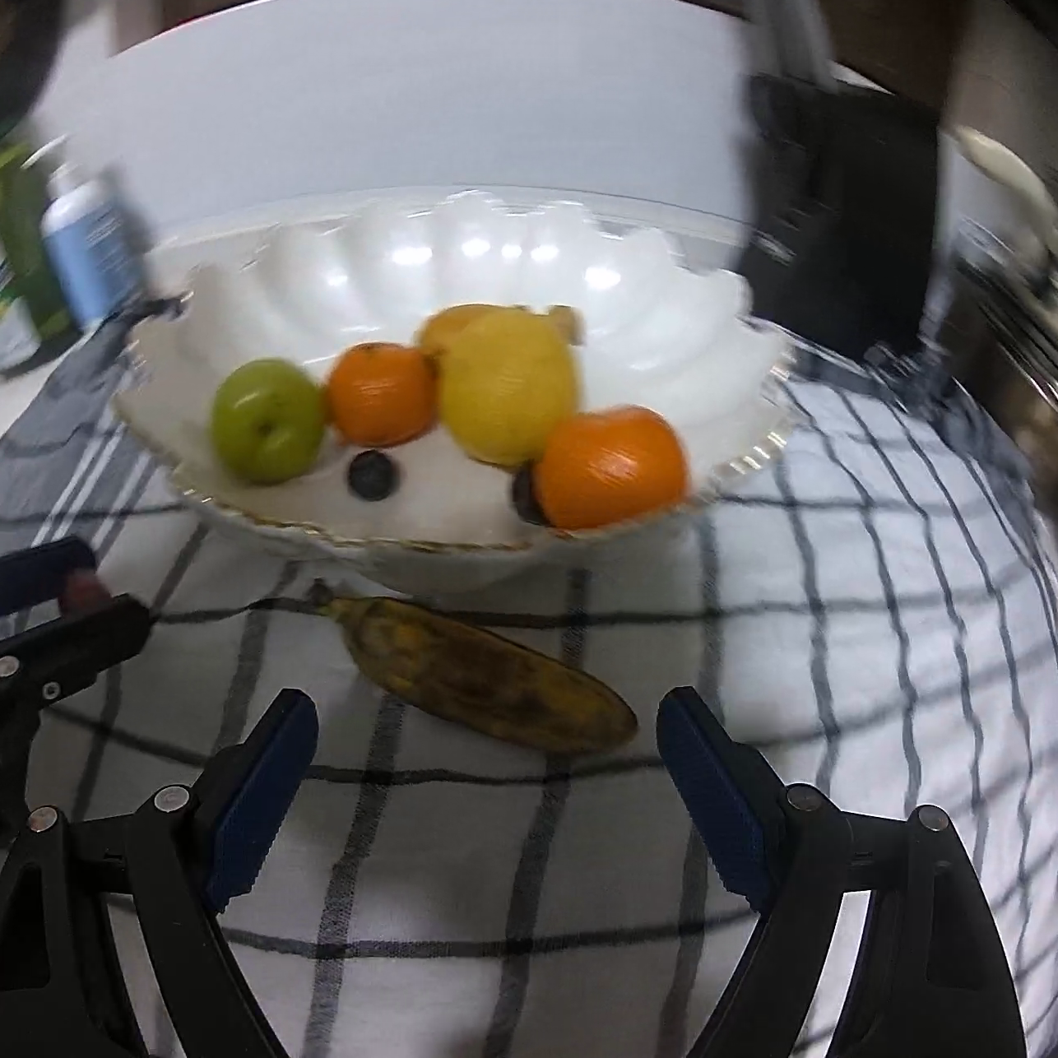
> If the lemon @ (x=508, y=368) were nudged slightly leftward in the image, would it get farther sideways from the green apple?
no
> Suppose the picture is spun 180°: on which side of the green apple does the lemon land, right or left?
left
